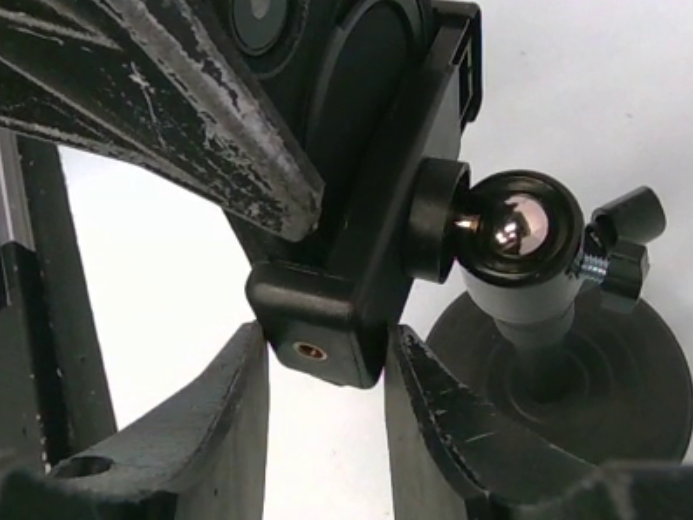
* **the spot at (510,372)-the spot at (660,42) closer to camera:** spot at (510,372)
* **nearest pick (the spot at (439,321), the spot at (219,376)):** spot at (219,376)
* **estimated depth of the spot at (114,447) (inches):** 3
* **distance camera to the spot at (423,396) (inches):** 4
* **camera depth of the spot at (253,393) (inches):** 4
